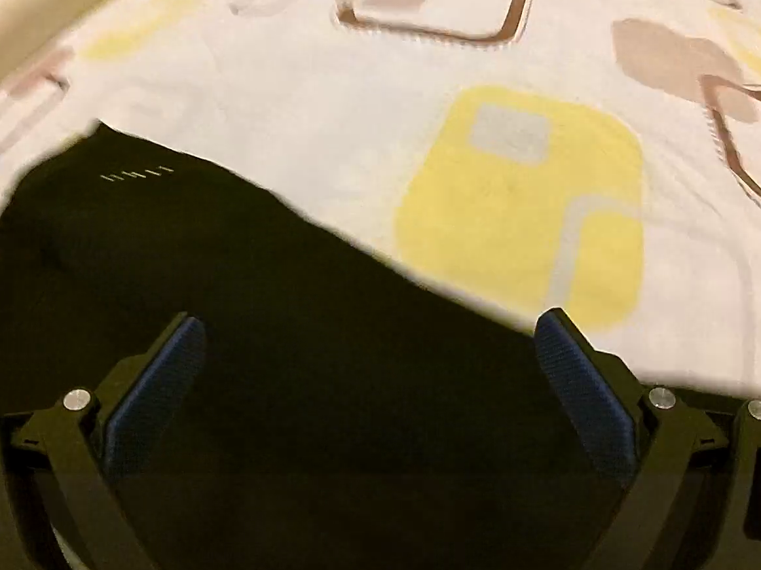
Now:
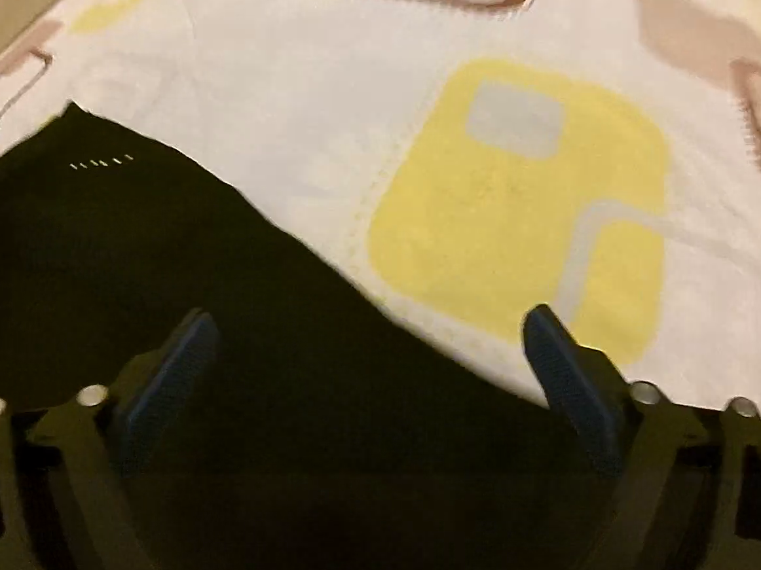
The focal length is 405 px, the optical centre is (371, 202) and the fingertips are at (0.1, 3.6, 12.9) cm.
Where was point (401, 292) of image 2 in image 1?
[425, 270]
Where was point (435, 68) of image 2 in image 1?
[440, 94]
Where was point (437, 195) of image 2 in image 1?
[449, 194]
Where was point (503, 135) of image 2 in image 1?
[501, 146]
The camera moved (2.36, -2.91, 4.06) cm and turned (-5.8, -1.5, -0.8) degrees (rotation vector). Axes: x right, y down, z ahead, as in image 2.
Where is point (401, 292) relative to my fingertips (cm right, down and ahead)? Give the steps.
In image 1: (425, 270)
Lens distortion: small
Corrected for the turn = (425, 270) rotated by (5.8, 1.5, 0.8) degrees = (434, 229)
Disparity in y = 229 - 292 = -63 px
Pixels from centre = 229 - 202 = 27 px
Depth = (focal length * move down - pixels from centre * move ahead) / disparity = (405 * (-2.91) - 27 * 4.06) / (-63) = (-1178.55 - 109.62) / (-63) = -1288.17 / (-63) = 20.4 cm
Right of the camera = (x - centre x) * depth / focal length = (401 - 371) * 20.4 / 405 = 1.5 cm
Down from the camera = (y - centre y) * depth / focal length = (292 - 202) * 20.4 / 405 = 4.5 cm
Offset = (right, down, depth) - fingertips = (1.5, 4.5, 20.4) - (0.1, 3.6, 12.9) = (1.4, 0.9, 7.5) cm
Would closing now pinch that exact spot? no
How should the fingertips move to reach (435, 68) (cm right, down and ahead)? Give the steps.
In image 1: (440, 94)
Lens distortion: too large to triangulate
Estimated depth ~ 30.9 cm
Right of the camera ~ 5.1 cm
Down from the camera ~ -10.7 cm
Offset = (right, down, depth) - fingertips = (5.1, -10.7, 30.9) - (0.1, 3.6, 12.9) = (5.0, -14.3, 18.0) cm
Would closing now pinch that exact spot? no
